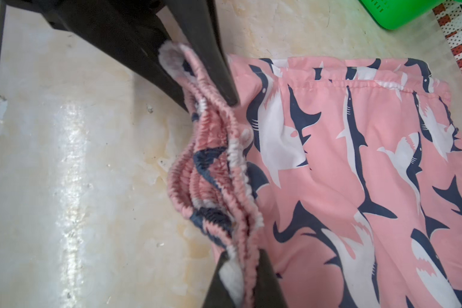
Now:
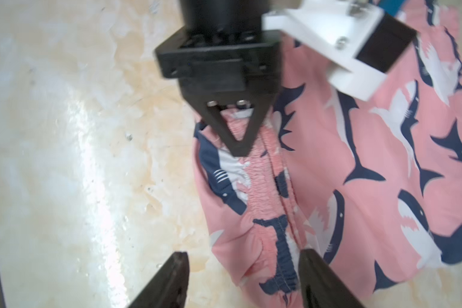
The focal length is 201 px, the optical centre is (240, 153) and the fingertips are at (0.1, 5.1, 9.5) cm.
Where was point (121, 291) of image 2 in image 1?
[114, 267]
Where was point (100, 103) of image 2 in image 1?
[128, 75]
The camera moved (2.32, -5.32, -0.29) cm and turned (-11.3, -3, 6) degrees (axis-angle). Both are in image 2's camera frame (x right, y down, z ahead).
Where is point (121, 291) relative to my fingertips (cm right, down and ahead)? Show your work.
Match in image 1: (114, 267)
Lens distortion: small
Without the rotation = (114, 267) rotated by (11.3, 3, -6) degrees = (147, 227)
Parallax in y = 227 − 291 = -64 px
Pixels from centre = 227 − 153 = 74 px
Depth = (focal length × move down − pixels from centre × move ahead) / parallax = (201 × (-5.32) − 74 × (-0.29)) / (-64) = (-1069.32 − (-21.46)) / (-64) = -1047.86 / (-64) = 16.4 cm
Right of the camera ≈ -9.7 cm
Down from the camera ≈ 10.5 cm
Offset = (right, down, depth) − fingertips = (-9.7, 10.5, 16.4) − (0.1, 5.1, 9.5) = (-9.8, 5.4, 6.9) cm
Between the fingers? no
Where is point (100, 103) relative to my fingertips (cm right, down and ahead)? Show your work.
Match in image 1: (128, 75)
Lens distortion: small
Without the rotation = (128, 75) rotated by (11.3, 3, -6) degrees = (121, 41)
Parallax in y = 41 − 103 = -62 px
Pixels from centre = 41 − 153 = -112 px
Depth = (focal length × move down − pixels from centre × move ahead) / parallax = (201 × (-5.32) − (-112) × (-0.29)) / (-62) = (-1069.32 − 32.48) / (-62) = -1101.8 / (-62) = 17.8 cm
Right of the camera ≈ -12.5 cm
Down from the camera ≈ -4.1 cm
Offset = (right, down, depth) − fingertips = (-12.5, -4.1, 17.8) − (0.1, 5.1, 9.5) = (-12.6, -9.2, 8.3) cm
Between the fingers? no
